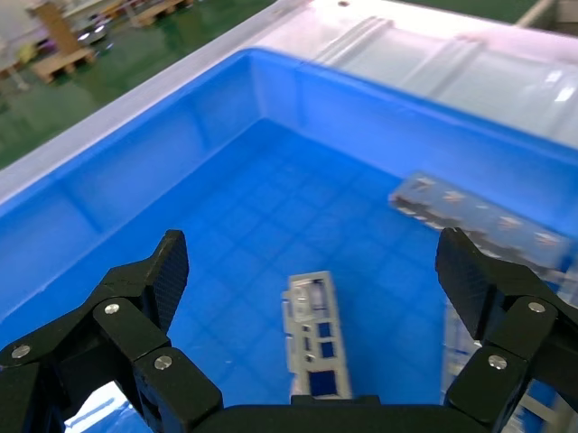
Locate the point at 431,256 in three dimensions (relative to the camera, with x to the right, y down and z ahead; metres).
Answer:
(0.103, 0.029, 0.285)

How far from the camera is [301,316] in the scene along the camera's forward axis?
0.25 metres

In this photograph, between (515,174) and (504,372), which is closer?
(504,372)

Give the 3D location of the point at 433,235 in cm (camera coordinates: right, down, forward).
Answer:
(10.8, 1.5, 29.6)

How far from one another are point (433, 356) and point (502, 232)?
0.320ft

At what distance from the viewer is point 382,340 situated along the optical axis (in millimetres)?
252

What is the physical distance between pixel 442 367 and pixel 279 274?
0.13 m

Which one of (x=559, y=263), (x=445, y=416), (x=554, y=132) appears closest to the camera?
(x=445, y=416)

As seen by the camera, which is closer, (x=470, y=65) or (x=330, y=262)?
(x=330, y=262)

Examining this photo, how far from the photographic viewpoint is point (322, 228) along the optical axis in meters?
0.32

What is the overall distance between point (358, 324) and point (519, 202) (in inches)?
5.47

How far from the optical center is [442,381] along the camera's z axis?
23.0 cm

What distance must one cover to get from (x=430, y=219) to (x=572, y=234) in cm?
8.9

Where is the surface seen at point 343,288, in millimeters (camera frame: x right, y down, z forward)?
(39, 51, 280)

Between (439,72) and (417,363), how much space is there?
33.2 centimetres

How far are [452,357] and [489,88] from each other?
300 millimetres

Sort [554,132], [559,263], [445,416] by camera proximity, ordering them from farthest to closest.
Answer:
1. [554,132]
2. [559,263]
3. [445,416]

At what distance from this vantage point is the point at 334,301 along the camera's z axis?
256 millimetres

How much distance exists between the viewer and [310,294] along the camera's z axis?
26.1cm

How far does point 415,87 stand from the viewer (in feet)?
1.41

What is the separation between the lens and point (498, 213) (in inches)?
10.90

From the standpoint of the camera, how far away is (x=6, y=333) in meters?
0.30
